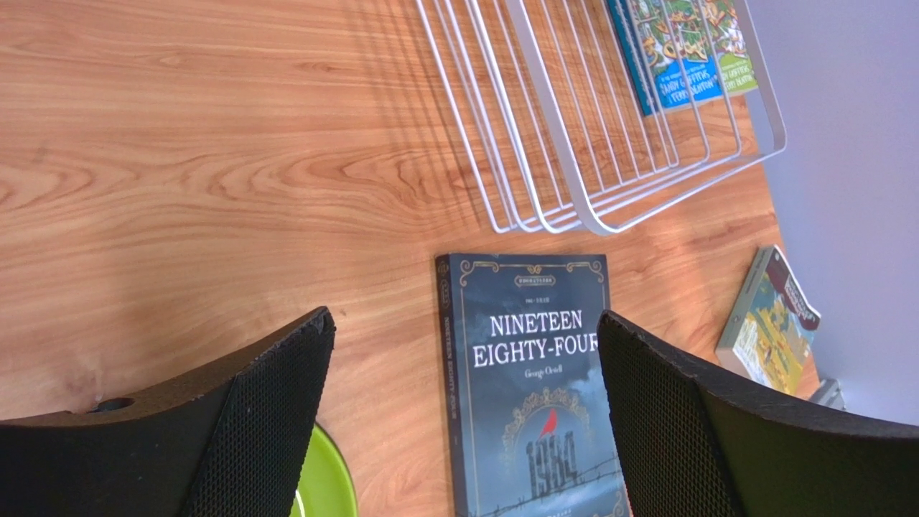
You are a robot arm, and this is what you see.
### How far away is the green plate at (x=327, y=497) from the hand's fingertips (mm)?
My estimate: 157 mm.

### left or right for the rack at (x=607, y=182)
Right, judging by the image.

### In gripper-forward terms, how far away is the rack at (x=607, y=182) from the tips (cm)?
27 cm along the approach axis.

